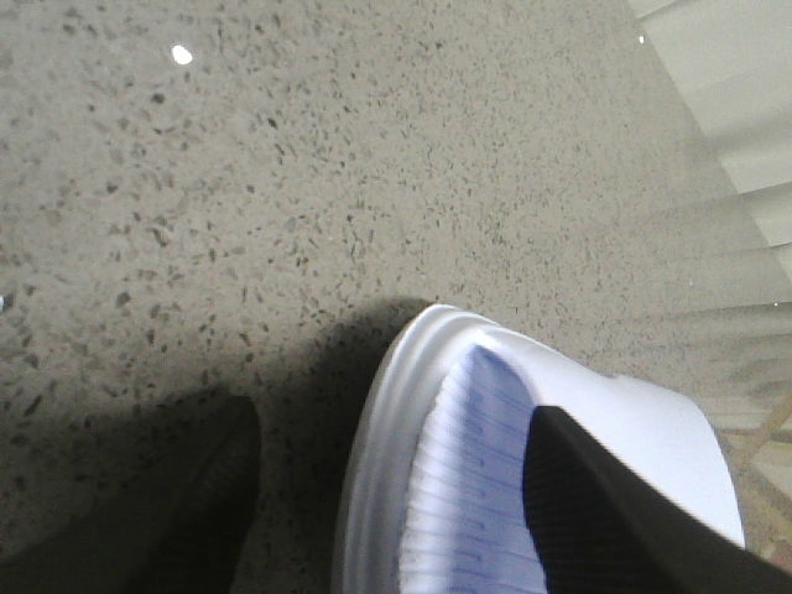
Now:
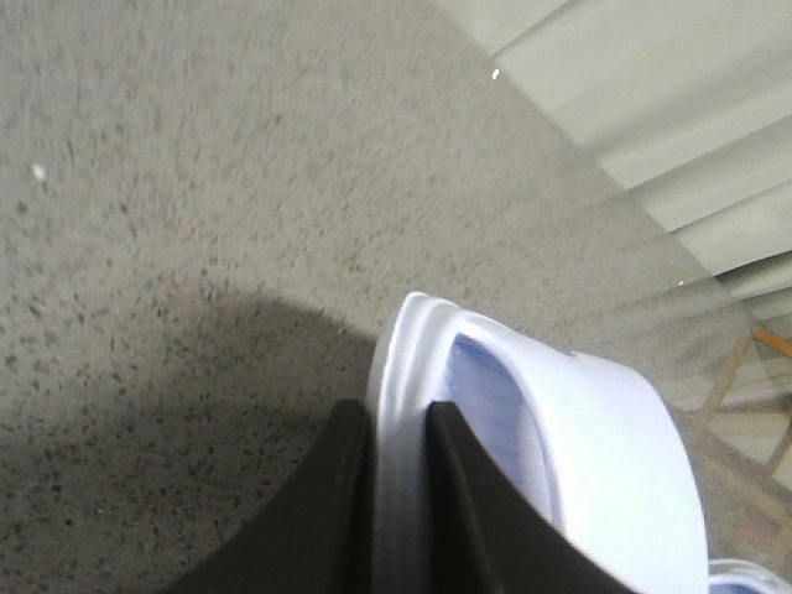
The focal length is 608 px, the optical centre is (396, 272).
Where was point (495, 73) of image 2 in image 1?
[641, 39]
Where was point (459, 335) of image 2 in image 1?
moved
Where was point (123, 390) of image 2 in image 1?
[250, 355]
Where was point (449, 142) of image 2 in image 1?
[596, 108]
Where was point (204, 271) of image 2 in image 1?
[351, 216]
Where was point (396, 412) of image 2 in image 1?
moved
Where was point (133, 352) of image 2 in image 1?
[267, 307]
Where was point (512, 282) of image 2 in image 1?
[639, 280]
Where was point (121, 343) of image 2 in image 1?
[256, 294]
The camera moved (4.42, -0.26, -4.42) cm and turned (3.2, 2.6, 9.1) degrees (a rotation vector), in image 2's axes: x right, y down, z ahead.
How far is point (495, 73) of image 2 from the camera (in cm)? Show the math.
Match in image 1: (641, 39)
Lens distortion: small
With the camera's turn undone = (641, 39) rotated by (-3.2, -2.6, -9.1) degrees = (569, 48)
Shift in x = 569 − 495 = 74 px
Pixels from centre = 569 − 396 = 173 px
Depth = (focal length × move right − pixels from centre × move ahead) ÷ shift = (608 × 4.42 − 173 × (-4.42)) ÷ 74 = (2687.36 − (-764.66)) ÷ 74 = 3452.02 ÷ 74 = 46.6 cm
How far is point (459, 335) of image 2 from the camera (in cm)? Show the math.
Match in image 1: it moved, so can't triangulate
Depth by eye ≈ 14.5 cm
